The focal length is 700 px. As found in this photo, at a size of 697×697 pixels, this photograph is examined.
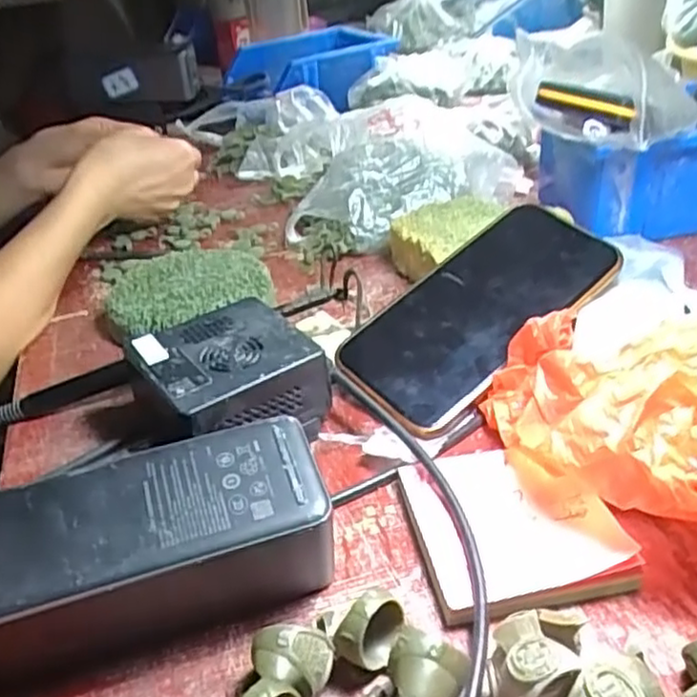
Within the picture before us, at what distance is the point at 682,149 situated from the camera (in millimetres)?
481

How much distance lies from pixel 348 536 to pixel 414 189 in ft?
1.014

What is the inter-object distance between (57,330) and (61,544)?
26.2 cm

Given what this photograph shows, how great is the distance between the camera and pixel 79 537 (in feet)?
0.790

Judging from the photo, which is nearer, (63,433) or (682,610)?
(682,610)

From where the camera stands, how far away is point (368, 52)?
0.859 metres

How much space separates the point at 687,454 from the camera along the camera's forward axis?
0.836 feet

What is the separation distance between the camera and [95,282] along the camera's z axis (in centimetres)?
52.4

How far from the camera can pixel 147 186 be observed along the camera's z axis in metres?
0.531

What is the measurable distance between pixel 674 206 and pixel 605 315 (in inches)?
6.55

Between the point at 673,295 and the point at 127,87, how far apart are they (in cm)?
61.0

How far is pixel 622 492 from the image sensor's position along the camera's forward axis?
25.6 centimetres

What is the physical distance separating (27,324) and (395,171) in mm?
284

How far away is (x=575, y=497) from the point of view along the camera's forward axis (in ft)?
0.963

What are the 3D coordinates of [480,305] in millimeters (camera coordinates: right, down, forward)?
(73, -24, 392)

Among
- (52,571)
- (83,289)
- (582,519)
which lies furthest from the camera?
(83,289)

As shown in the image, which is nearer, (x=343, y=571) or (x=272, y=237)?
(x=343, y=571)

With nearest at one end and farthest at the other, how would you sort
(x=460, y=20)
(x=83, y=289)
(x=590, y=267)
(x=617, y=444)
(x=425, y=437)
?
(x=617, y=444)
(x=425, y=437)
(x=590, y=267)
(x=83, y=289)
(x=460, y=20)

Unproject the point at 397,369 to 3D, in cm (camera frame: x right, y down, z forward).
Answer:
(2.6, 1.1, 37.1)

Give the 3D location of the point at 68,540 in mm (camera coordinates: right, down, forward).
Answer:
(-96, 66, 240)

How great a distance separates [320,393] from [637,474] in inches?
5.95

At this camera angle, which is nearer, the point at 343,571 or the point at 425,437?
the point at 343,571

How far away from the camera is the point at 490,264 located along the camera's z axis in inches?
16.16
